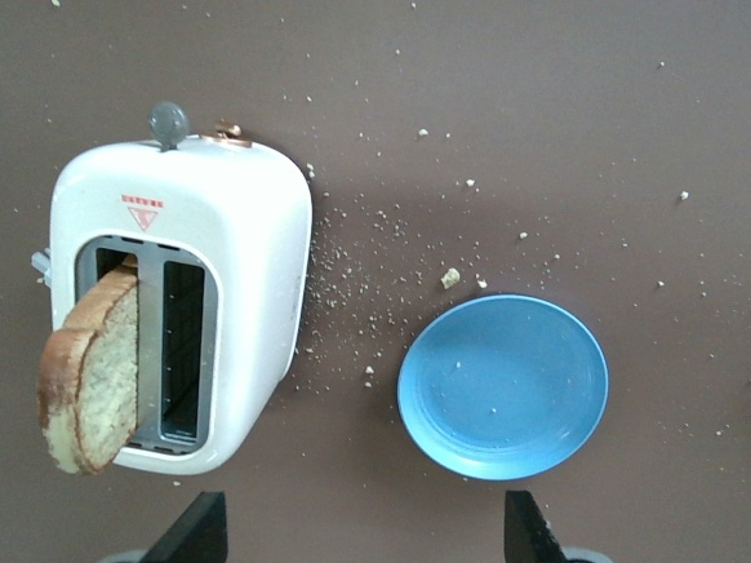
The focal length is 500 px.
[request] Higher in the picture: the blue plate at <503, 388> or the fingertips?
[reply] In the picture, the blue plate at <503, 388> appears higher than the fingertips.
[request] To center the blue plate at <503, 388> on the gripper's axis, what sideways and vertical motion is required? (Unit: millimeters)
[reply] Move 114 mm right and 38 mm down.
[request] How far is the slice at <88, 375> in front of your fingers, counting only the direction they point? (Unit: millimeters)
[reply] Something like 101 mm.
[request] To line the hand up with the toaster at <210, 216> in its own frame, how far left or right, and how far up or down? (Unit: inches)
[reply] It's 3.8 in left and 4.2 in up in the gripper's frame.
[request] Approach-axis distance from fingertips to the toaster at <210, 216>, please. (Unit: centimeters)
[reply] Close to 13.0 cm.
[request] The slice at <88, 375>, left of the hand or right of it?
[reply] Going by the photo, left.
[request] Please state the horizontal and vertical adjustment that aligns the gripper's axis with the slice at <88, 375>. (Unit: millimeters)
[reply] The in-plane displacement from the gripper axis to the slice at <88, 375> amounts to 154 mm left and 22 mm up.
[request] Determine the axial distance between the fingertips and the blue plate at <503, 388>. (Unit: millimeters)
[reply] 325 mm or so.
